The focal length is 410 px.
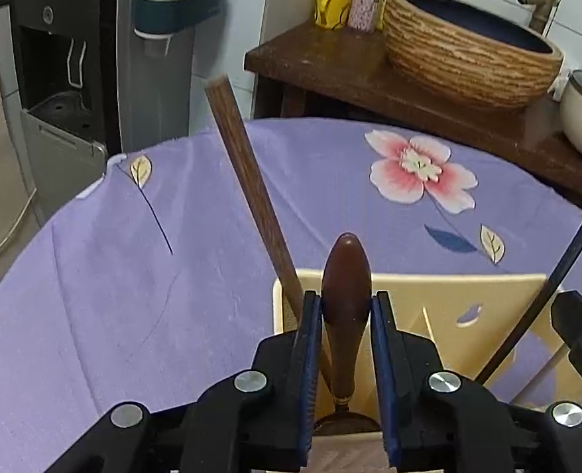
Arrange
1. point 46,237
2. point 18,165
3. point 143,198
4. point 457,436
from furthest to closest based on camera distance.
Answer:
point 18,165 → point 143,198 → point 46,237 → point 457,436

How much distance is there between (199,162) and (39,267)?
20.8 cm

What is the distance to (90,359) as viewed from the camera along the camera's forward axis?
27.3 cm

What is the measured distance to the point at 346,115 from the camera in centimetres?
75.3

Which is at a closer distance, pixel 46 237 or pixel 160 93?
pixel 46 237

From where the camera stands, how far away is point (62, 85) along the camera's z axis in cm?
78.7

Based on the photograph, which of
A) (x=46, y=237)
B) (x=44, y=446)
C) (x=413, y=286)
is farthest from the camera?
(x=46, y=237)

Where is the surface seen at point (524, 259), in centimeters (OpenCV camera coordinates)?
(25.9, 3.1, 40.3)

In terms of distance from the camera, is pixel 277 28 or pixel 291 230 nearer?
pixel 291 230

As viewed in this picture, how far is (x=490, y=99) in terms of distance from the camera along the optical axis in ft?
2.069

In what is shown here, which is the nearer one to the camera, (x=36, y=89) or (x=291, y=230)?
(x=291, y=230)

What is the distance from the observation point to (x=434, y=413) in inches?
2.82

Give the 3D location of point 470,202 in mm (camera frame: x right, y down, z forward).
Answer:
(217, -39, 462)

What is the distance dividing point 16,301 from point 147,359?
132mm

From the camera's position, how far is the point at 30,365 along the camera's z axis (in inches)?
10.14

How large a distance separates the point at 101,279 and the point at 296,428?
0.299m

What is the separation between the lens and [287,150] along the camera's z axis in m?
0.469

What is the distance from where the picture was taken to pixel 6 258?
0.896 metres

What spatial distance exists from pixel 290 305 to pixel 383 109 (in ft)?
1.929

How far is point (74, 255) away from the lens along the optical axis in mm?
333

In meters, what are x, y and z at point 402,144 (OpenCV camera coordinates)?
(0.149, -0.123, 0.524)

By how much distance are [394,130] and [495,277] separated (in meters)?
0.416

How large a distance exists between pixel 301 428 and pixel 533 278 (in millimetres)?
158
